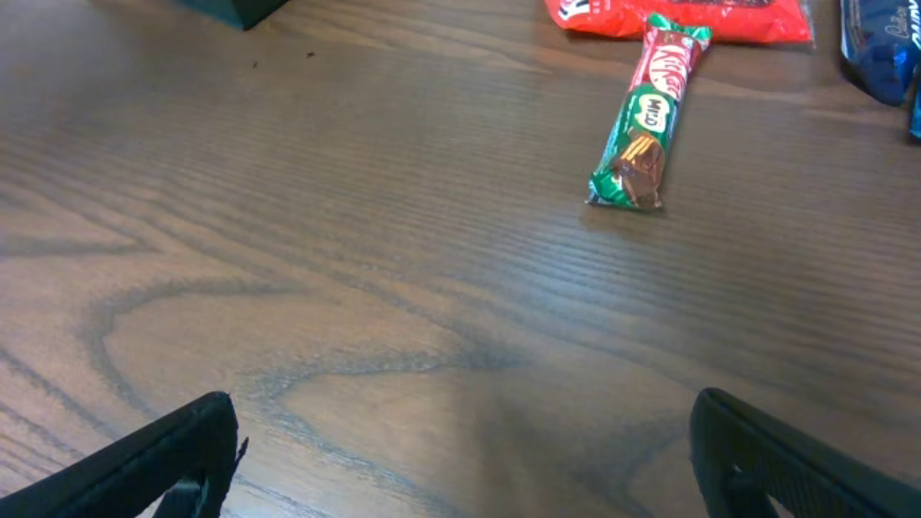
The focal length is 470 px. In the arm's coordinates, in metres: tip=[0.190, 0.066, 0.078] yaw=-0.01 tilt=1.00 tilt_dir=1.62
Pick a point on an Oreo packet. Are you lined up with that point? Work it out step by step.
Oreo packet: pixel (871, 38)
Spot straight below the gripper: (477, 485)
Gap right in the picture ≈ 0.213 m
Gap up in the picture ≈ 0.209 m
Picture right, in the arm's axes = (cos(yaw), sin(yaw)) = (cos(-0.01), sin(-0.01)) = (1.000, -0.010)
Picture up, in the arm's axes = (-sin(yaw), cos(yaw)) = (0.010, 1.000)
Move = gap right * picture right + gap up * picture up = 0.213 * (1.000, -0.010) + 0.209 * (0.010, 1.000) = (0.215, 0.207) m
Goal = tip + move = (0.190, 0.066) + (0.215, 0.207) = (0.405, 0.273) m
Distance to move = sqrt(0.215^2 + 0.207^2) = 0.298 m
Lined up (within 0.02 m)? 0.298 >= 0.02, so no
